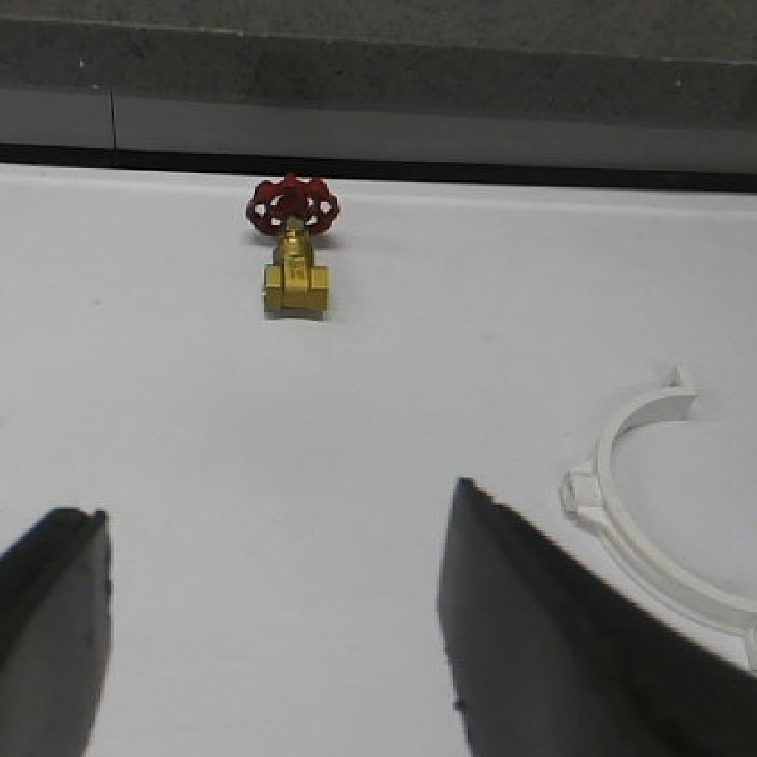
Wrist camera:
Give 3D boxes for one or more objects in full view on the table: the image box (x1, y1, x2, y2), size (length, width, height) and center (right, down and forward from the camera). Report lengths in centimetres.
brass valve with red handle: [246, 173, 339, 312]; [9.1, 5.1, 4.1]; [-4.0, -7.8, 48.3] cm

